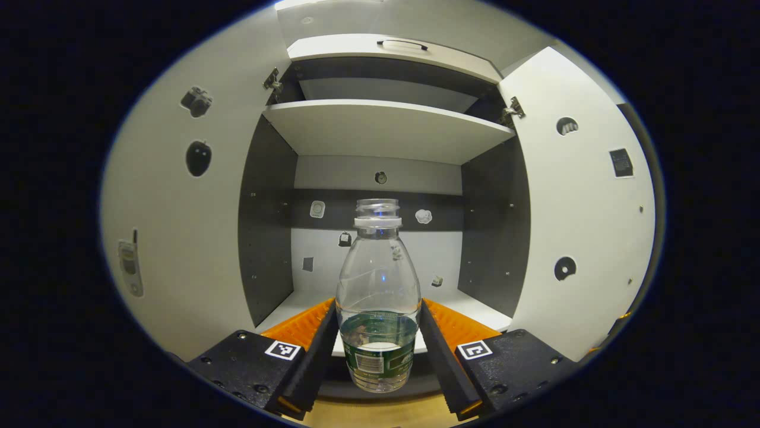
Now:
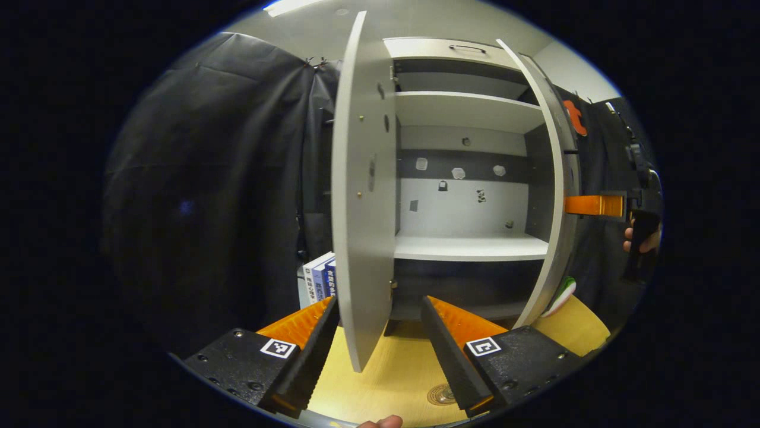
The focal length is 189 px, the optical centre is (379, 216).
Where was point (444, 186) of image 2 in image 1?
[346, 240]
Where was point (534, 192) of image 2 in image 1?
[469, 241]
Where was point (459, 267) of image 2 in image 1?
hidden
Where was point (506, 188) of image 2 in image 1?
[431, 238]
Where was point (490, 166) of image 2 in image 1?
[412, 211]
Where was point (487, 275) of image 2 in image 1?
hidden
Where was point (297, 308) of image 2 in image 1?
hidden
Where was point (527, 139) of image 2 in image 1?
[464, 173]
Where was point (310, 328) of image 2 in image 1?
on the gripper
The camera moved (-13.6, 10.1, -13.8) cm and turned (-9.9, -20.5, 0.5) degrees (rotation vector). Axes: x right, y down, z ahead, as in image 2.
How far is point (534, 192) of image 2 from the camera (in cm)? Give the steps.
Match in image 1: (469, 241)
Lens distortion: too large to triangulate
Depth by eye: about 49.9 cm
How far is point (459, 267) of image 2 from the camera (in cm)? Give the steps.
Match in image 1: hidden, so can't triangulate
Depth by eye: about 61.5 cm
